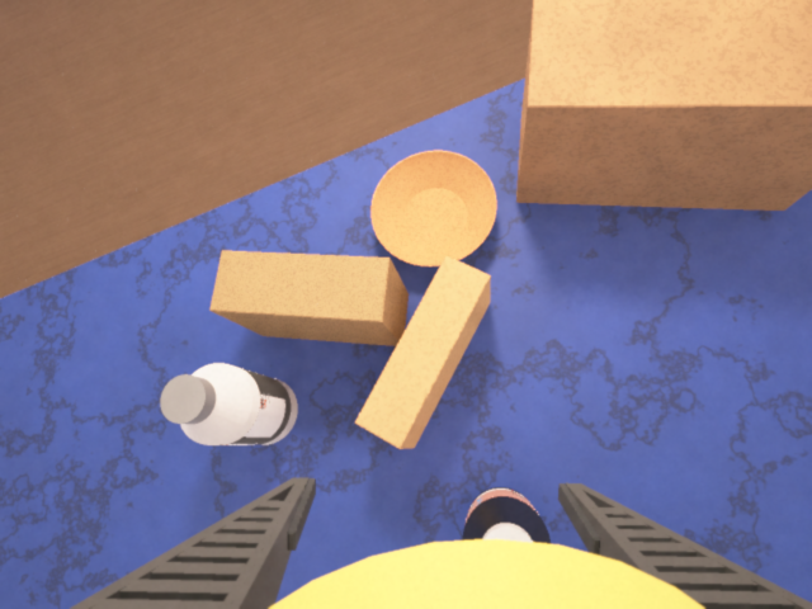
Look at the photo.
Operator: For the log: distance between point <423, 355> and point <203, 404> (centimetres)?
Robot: 14.3
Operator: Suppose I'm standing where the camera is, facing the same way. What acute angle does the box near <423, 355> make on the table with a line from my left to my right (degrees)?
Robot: 61
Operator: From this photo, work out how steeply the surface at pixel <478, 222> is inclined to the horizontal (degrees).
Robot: 40
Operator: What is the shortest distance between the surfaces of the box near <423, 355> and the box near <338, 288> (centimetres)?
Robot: 1.2
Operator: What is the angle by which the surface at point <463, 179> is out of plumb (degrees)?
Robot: 50
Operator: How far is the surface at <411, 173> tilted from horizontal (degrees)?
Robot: 42
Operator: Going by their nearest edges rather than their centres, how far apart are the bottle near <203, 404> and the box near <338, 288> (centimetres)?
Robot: 3.6
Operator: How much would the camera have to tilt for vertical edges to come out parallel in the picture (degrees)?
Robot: 72
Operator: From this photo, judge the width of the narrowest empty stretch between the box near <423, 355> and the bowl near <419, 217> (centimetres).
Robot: 1.0
